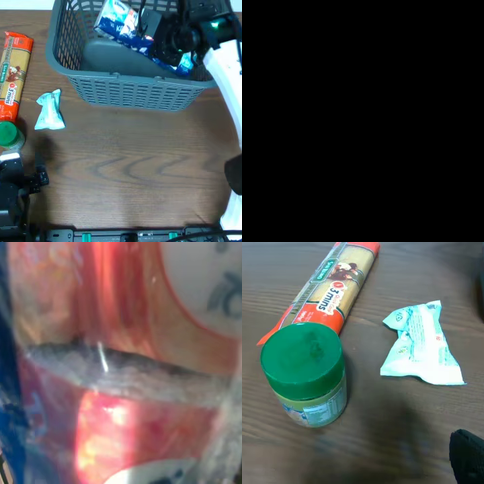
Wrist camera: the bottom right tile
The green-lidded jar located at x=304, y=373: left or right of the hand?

Left, that's it.

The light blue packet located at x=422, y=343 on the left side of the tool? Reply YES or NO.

NO

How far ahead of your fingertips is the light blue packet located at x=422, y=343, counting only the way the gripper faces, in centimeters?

Approx. 14.2 cm.

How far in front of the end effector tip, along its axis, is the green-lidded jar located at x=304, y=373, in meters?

0.069 m in the pointing direction.

